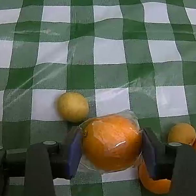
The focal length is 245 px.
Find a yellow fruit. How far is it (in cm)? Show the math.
Location: (72, 107)
Opposite edges: (56, 106), (89, 108)
Apparent size = √((89 − 56)² + (108 − 106)²) = 33 px
Physical size ≈ 2.9 cm
Depth = focal length × physical size ÷ apparent size = 245 × 2.9 ÷ 33 = 21.5 cm
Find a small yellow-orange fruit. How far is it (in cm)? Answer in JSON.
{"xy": [181, 134], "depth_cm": 20.9}
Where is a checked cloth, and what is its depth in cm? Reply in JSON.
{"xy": [152, 18], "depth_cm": 28.9}
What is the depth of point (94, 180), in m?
0.19
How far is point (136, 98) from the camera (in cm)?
23.7
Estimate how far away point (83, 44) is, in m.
0.26
